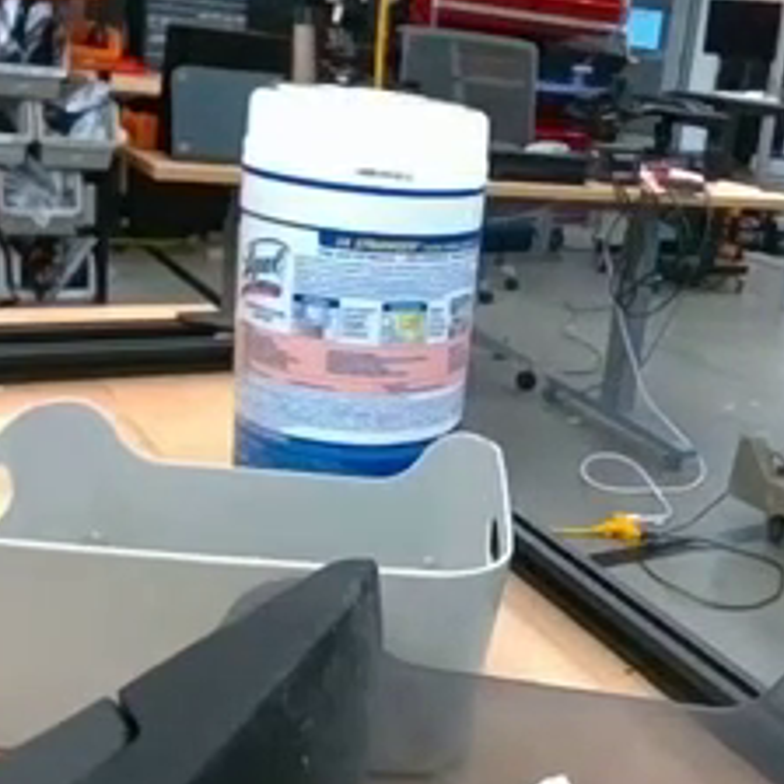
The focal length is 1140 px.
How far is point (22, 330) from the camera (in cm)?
83.9
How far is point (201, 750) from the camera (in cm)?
6.7
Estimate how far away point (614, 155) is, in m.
3.444
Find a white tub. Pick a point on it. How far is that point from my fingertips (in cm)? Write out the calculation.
Where the fingertips would meet: pixel (649, 597), depth: about 10.9 cm
White tub: pixel (358, 285), depth: about 49.1 cm
Ahead = object depth - fingertip depth = 49.1 - 10.9 = 38.2 cm
Right of the fingertips: about -8.8 cm
Down from the fingertips: about -7.0 cm
Total distance = sqrt(ahead^2 + right^2 + down^2) = sqrt(38.2^2 + (-8.8)^2 + (-7.0)^2) = 39.8 cm
